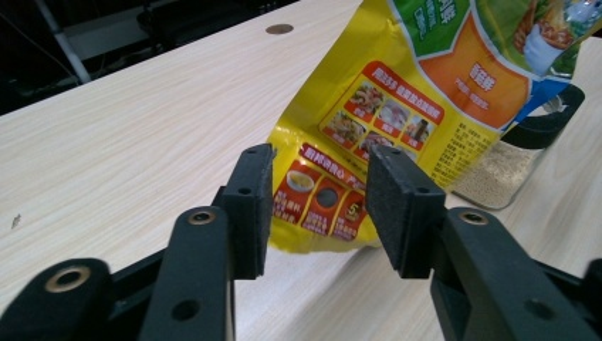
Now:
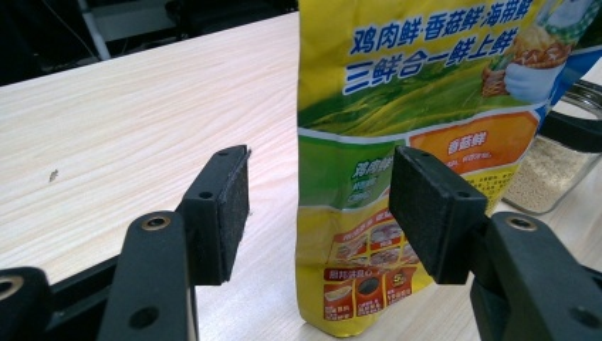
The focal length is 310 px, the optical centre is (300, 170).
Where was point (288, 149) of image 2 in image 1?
hidden
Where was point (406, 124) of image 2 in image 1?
moved
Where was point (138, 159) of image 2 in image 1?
[101, 194]
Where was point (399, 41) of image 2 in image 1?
moved
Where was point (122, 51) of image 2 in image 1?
[101, 68]
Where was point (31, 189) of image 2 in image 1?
out of view
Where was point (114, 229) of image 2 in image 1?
hidden
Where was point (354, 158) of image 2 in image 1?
moved
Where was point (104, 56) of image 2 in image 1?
[82, 74]
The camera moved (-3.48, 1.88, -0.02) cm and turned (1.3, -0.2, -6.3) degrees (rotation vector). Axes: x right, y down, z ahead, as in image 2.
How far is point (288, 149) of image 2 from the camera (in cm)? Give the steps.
Match in image 1: hidden, so can't triangulate
Depth by eye ≈ 29.7 cm
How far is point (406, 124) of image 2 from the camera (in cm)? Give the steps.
Match in image 1: it moved, so can't triangulate
Depth by eye ≈ 8.9 cm
